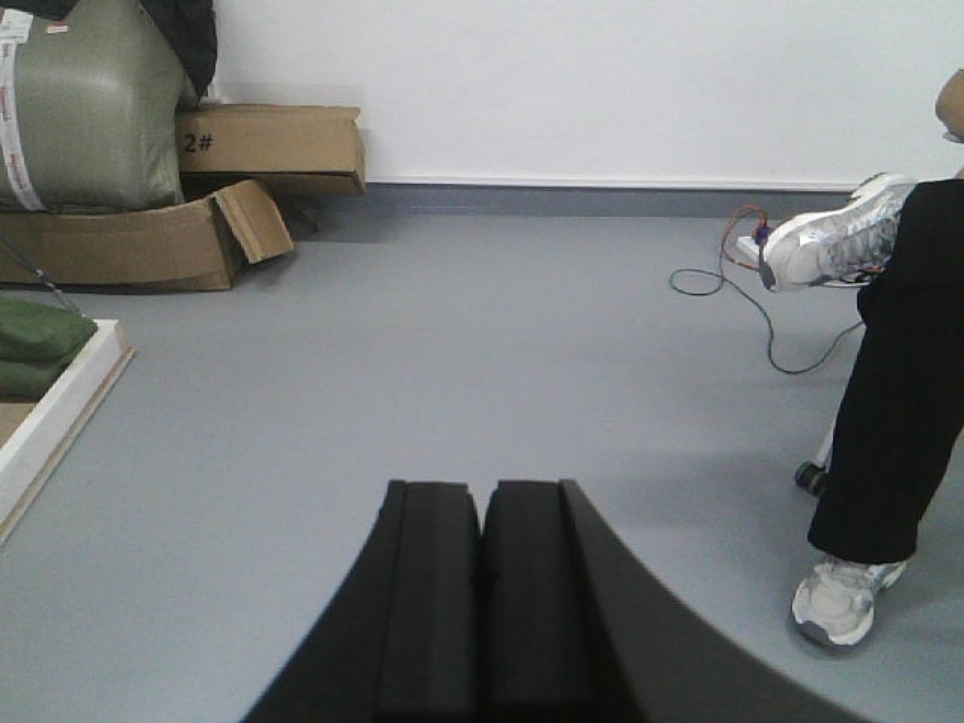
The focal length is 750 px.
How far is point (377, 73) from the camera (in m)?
2.313
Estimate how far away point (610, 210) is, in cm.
256.1
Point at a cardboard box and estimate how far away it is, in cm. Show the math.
Position in the image: (298, 149)
Edges: (269, 186), (271, 105)
Size in the image = √((271 - 269)² + (186 - 105)²) = 81 px
Real size ≈ 25.3 cm
Depth = focal length · real size / size in the image = 750 · 25.3 / 81 = 234.3 cm
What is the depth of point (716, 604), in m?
1.224
